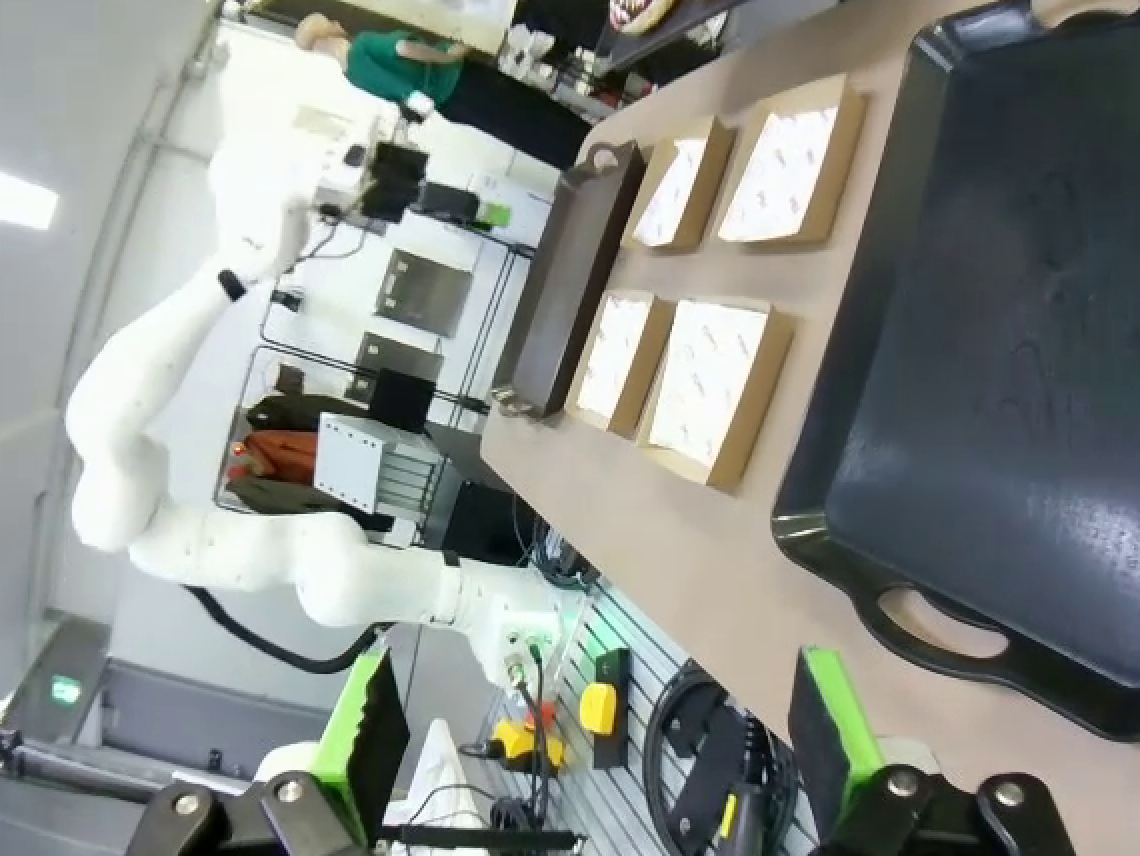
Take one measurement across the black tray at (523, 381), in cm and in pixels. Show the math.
Real size: about 41.3 cm
Edges: (522, 414), (611, 146)
Apparent size = sqrt((611 - 522)^2 + (414 - 146)^2) = 282 px
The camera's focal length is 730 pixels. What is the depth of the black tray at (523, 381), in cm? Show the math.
Distance from the camera = focal length * real size / apparent size = 730 * 41.3 / 282 = 106.9 cm
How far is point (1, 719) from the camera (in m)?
2.673
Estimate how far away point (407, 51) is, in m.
2.321
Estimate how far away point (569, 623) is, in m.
1.035
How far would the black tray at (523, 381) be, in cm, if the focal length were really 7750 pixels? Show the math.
Distance from the camera = focal length * real size / apparent size = 7750 * 41.3 / 282 = 1135.0 cm
